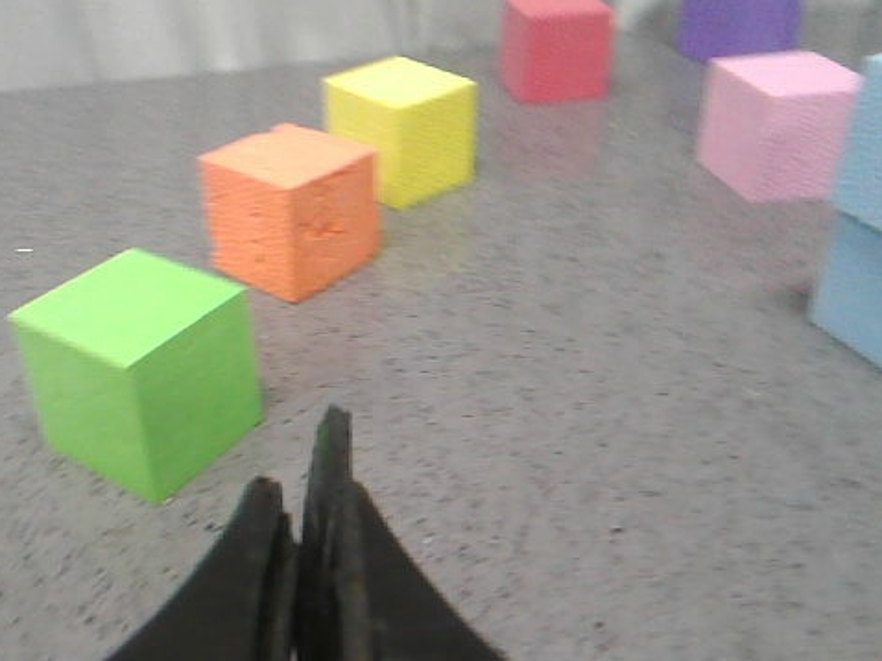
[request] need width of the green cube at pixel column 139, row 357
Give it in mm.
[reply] about 83 mm
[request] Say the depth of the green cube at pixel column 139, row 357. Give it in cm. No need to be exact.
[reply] about 29 cm
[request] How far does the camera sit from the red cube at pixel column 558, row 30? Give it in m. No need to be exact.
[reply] about 0.61 m
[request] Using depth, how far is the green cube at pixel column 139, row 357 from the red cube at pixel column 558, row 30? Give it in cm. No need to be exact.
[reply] about 44 cm
